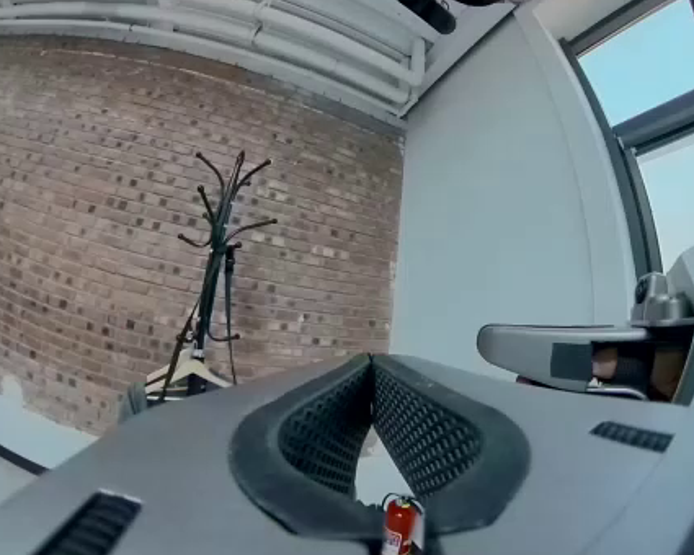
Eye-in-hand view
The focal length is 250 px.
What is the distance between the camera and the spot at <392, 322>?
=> 1.446 m
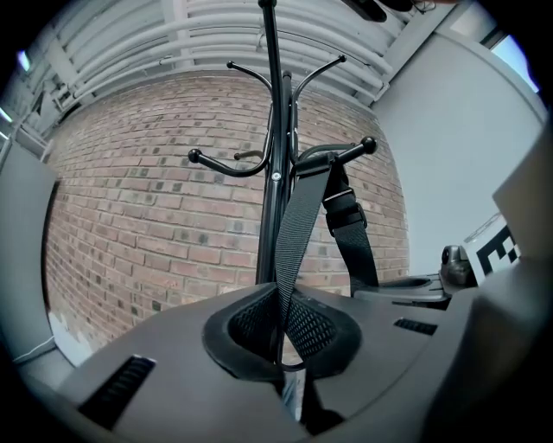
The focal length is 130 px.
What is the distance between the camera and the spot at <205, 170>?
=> 0.464 m
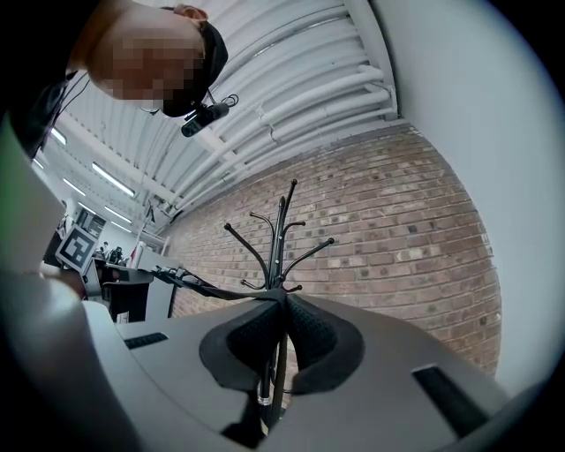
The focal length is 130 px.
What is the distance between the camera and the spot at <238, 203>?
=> 1.328 m
